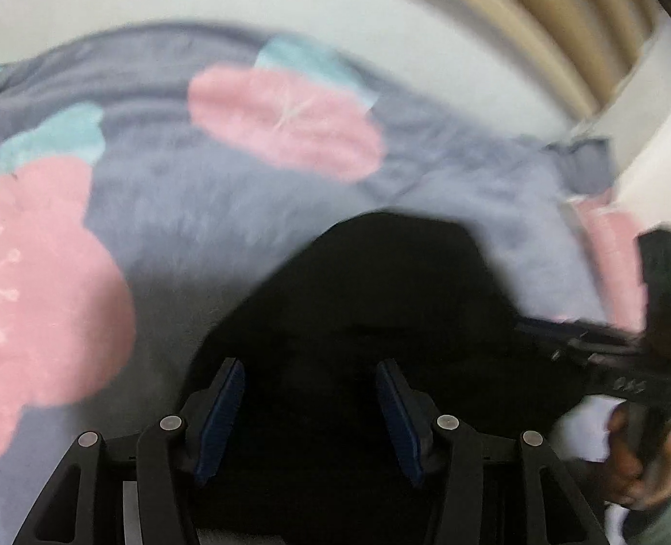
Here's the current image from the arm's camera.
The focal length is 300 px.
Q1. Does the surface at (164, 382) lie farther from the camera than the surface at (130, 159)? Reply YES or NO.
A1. NO

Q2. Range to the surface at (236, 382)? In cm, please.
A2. 9.9 centimetres

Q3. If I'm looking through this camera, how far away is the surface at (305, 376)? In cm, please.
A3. 12.6 centimetres

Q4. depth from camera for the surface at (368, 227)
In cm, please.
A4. 17.8 centimetres

